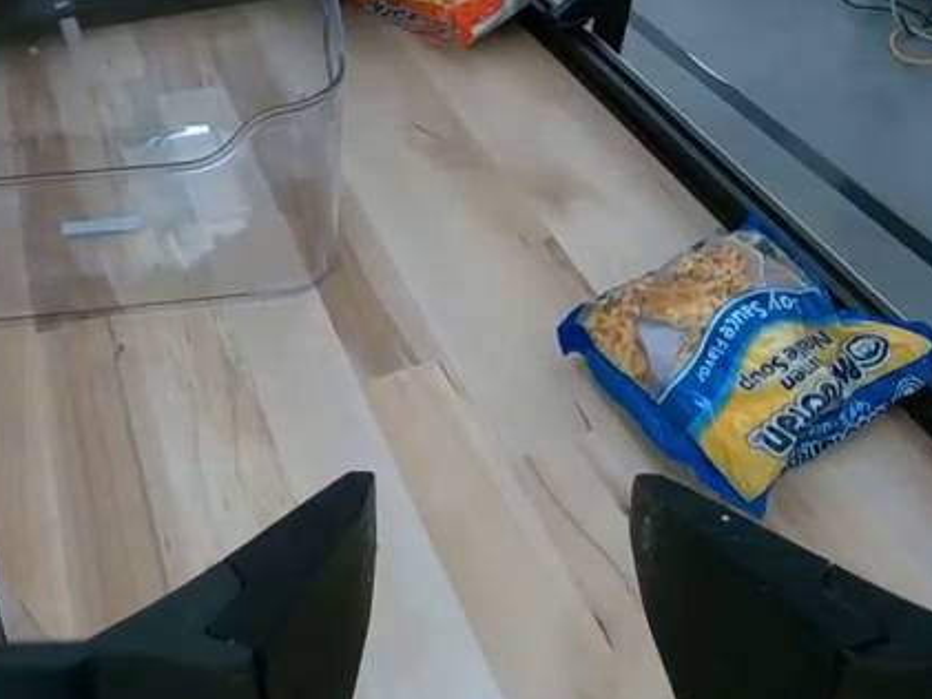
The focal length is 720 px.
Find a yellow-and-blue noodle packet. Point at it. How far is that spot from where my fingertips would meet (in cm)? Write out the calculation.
Where the fingertips would meet: at (510, 500), depth ≈ 10.9 cm
Yellow-and-blue noodle packet: at (747, 370), depth ≈ 30.4 cm
Forward = object depth − fingertip depth = 30.4 − 10.9 = 19.5 cm
Right of the fingertips ≈ 11.9 cm
Down from the fingertips ≈ -2.2 cm
Straight-line distance = √(forward² + right² + down²) = √(19.5² + 11.9² + (-2.2)²) = 22.9 cm
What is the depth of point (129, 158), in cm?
44.0
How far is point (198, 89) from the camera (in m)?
0.49
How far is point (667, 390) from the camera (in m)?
0.30
